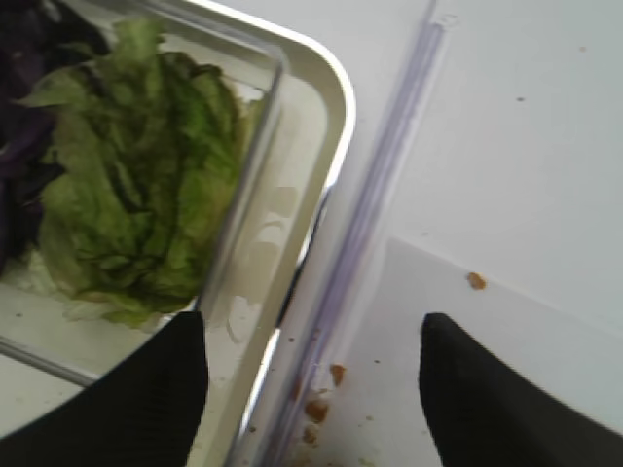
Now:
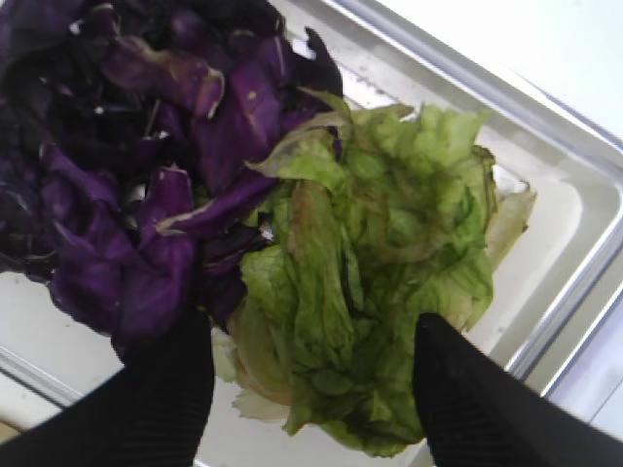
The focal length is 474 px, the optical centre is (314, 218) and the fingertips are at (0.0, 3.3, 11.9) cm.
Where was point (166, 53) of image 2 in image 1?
out of view
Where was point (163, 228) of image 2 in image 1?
out of view
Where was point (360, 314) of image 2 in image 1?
[139, 210]
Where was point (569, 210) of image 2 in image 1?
[315, 111]
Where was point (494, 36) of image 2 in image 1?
out of view
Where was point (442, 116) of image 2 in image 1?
[125, 26]
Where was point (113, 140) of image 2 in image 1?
out of view
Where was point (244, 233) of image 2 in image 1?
[46, 171]
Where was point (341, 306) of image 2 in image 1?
[114, 202]
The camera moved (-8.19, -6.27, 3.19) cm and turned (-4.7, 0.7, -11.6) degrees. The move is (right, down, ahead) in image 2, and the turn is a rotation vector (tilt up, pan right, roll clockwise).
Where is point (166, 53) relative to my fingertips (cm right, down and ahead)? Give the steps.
In image 1: out of view, so can't triangulate
Estimated depth ≈ 14.6 cm
Right of the camera = (x − centre x) × depth / focal length = (166 − 314) × 14.6 / 474 = -4.6 cm
Down from the camera = (y − centre y) × depth / focal length = (53 − 218) × 14.6 / 474 = -5.1 cm
From the fingertips = (right, down, depth) − fingertips = (-4.6, -5.1, 14.6) − (0.0, 3.3, 11.9) = (-4.6, -8.4, 2.7) cm
Between the fingers? no
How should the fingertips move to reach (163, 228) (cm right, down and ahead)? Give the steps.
In image 1: out of view, so can't triangulate
Estimated depth ≈ 15.1 cm
Right of the camera = (x − centre x) × depth / focal length = (163 − 314) × 15.1 / 474 = -4.8 cm
Down from the camera = (y − centre y) × depth / focal length = (228 − 218) × 15.1 / 474 = 0.3 cm
From the fingertips = (right, down, depth) − fingertips = (-4.8, 0.3, 15.1) − (0.0, 3.3, 11.9) = (-4.8, -3.0, 3.2) cm
Between the fingers? no
